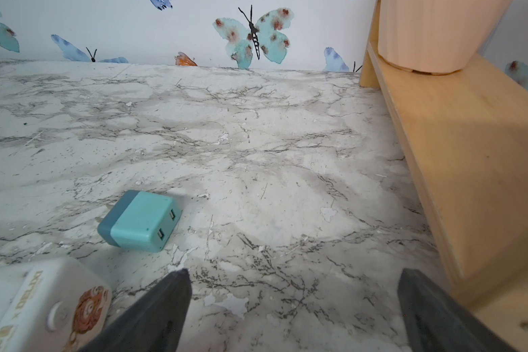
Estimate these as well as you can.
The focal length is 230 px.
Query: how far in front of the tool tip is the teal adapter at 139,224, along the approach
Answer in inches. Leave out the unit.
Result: 3.0
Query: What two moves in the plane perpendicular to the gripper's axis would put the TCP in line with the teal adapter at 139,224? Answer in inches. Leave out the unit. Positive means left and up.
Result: (4.7, -1.5)
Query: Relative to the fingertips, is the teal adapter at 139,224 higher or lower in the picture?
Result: higher
